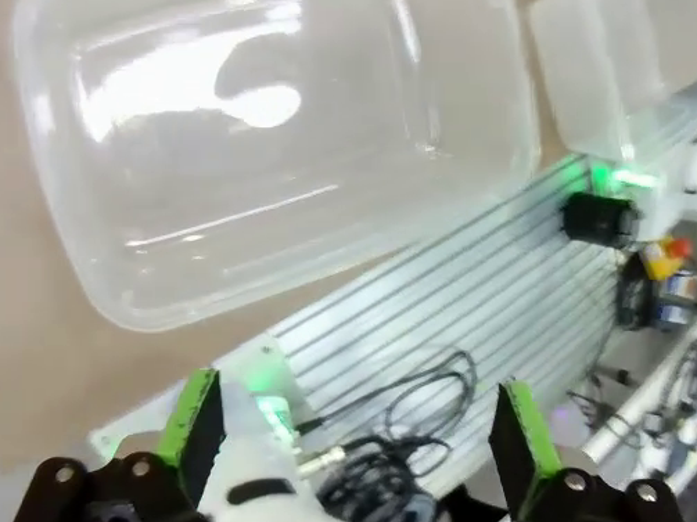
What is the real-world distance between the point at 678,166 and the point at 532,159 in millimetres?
490

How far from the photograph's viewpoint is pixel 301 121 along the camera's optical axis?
1.260ft

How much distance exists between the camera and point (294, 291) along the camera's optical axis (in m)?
0.412

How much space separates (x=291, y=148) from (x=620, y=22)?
1.619ft

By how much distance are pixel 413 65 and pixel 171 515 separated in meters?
0.411

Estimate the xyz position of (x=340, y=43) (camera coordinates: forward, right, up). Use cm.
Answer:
(38.4, -0.6, 17.7)

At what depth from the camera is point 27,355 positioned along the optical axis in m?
0.319

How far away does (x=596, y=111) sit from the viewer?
435 millimetres

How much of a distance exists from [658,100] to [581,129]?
28.1 centimetres

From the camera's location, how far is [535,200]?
73.1 centimetres

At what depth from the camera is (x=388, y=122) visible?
0.420 meters

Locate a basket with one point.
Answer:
(99, 259)

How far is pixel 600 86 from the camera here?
41.3 cm

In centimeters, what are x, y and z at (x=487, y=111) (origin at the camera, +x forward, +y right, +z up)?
(39.4, 11.5, 12.4)

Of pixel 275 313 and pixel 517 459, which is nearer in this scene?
pixel 517 459

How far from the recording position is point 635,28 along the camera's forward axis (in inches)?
22.27

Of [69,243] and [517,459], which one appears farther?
[69,243]

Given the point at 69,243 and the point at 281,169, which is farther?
the point at 281,169
